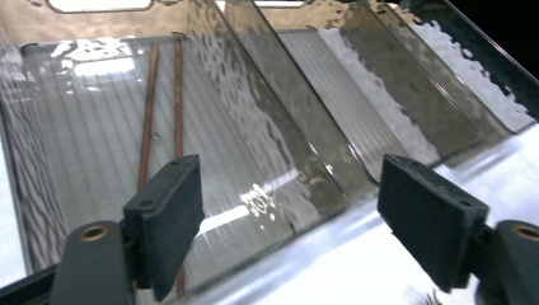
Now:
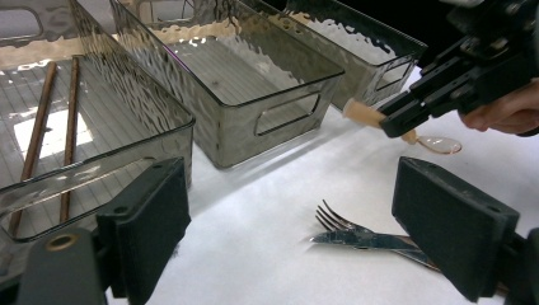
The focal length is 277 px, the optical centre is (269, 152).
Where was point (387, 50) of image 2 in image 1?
[506, 92]
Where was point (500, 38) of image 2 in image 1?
out of view
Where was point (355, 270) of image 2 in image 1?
out of view
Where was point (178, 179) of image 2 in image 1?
on the gripper
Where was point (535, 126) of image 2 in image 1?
out of view
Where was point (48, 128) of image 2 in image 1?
[155, 136]
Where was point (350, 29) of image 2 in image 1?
[467, 54]
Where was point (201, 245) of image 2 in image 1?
out of view
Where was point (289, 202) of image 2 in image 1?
[390, 274]
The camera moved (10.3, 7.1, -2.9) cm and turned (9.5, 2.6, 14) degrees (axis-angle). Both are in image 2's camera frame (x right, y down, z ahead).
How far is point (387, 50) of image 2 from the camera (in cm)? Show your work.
Match in image 1: (506, 92)
Lens distortion: small
With the camera's turn undone = (506, 92) rotated by (-9.5, -2.6, -14) degrees = (463, 90)
Disparity in x = 463 − 387 = 76 px
Pixels from centre = 463 − 269 = 194 px
Depth = (focal length × move right − pixels from centre × move ahead) / disparity = (277 × 10.3 − 194 × (-2.9)) / 76 = (2853.1 − (-562.6)) / 76 = 3415.7 / 76 = 44.9 cm
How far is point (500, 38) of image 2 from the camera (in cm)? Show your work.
Match in image 1: out of view, so can't triangulate
Depth by eye ≈ 22.0 cm
